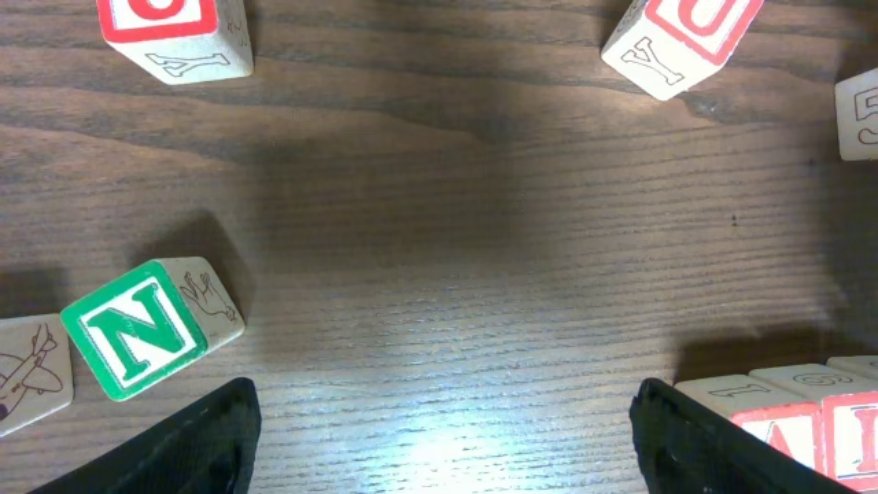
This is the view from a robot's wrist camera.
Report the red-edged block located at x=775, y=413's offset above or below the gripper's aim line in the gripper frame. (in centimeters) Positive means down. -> 3.3
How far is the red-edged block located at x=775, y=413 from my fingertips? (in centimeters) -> 11.2
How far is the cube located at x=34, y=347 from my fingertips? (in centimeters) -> 12.5
